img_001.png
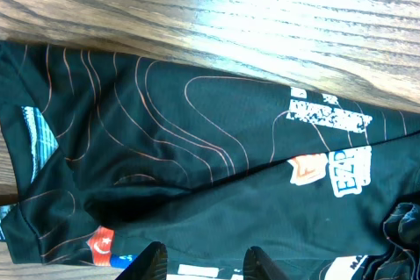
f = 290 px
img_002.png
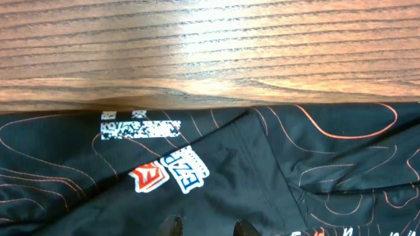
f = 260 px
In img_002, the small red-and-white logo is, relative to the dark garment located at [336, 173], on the left.
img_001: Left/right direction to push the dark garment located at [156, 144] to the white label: right.
